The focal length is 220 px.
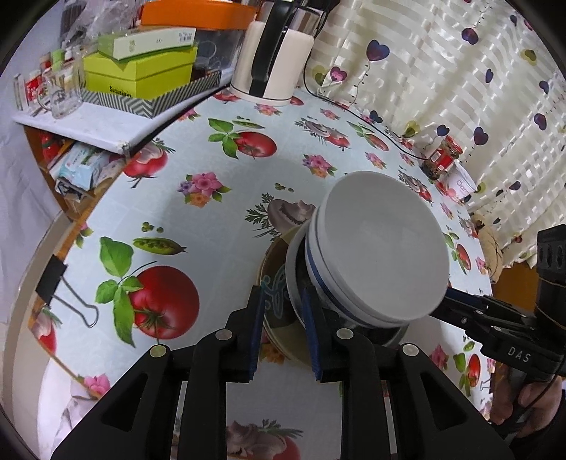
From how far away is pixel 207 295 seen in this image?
0.593ft

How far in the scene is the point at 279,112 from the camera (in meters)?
0.390

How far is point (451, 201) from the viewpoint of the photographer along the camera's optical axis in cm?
48.8

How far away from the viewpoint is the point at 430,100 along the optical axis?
0.432 m

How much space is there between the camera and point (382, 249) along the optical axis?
0.122m

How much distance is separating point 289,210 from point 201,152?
14.4 centimetres

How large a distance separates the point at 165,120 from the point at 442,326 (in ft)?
1.843

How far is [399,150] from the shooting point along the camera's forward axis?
20.18 inches

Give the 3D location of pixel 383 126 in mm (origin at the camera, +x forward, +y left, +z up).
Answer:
(564, -319, 349)

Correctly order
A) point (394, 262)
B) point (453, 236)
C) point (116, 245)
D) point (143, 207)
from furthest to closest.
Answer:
point (453, 236), point (143, 207), point (116, 245), point (394, 262)

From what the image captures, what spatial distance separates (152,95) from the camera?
0.912ft

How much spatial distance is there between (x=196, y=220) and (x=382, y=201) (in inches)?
6.91

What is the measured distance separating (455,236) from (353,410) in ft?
1.698

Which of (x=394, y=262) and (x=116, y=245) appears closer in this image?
(x=394, y=262)

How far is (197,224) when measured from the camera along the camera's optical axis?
213 millimetres

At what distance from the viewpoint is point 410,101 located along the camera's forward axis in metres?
0.461

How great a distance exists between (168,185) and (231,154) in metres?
0.100

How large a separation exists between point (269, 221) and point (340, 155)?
0.712 ft

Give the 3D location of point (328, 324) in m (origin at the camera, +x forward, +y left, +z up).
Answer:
(0.085, -0.020, -0.037)

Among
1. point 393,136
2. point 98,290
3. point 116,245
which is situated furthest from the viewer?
point 393,136

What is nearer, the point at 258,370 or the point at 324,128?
the point at 258,370

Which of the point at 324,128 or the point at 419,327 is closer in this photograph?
the point at 419,327

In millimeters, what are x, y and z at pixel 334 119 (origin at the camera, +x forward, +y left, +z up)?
(463, -130, 288)
